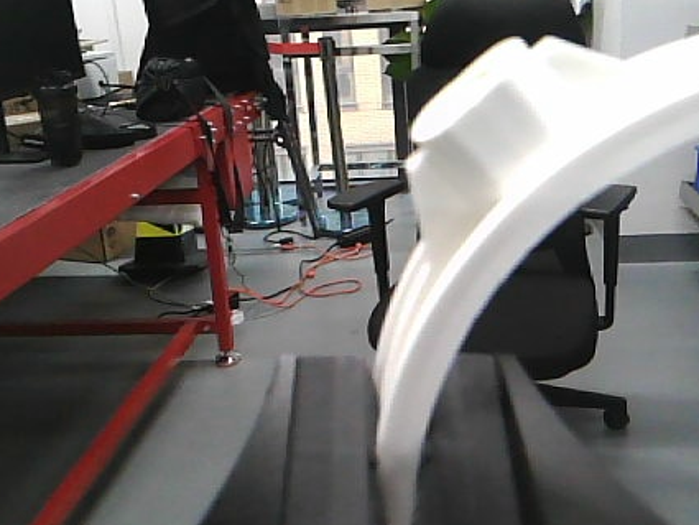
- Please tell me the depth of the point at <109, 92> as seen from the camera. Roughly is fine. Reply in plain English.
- The distance from the camera to the point at <109, 92> is 267cm.
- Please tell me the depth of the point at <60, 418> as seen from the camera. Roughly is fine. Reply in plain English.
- The distance from the camera to the point at <60, 418> is 236cm.
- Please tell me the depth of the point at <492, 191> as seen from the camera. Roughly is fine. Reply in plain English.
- The distance from the camera to the point at <492, 191> is 9cm.
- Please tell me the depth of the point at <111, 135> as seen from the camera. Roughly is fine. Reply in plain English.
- The distance from the camera to the point at <111, 135> is 204cm.
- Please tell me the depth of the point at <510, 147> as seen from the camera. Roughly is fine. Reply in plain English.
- The distance from the camera to the point at <510, 147> is 9cm.
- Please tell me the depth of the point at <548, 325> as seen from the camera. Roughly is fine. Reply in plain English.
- The distance from the camera to the point at <548, 325> is 175cm.
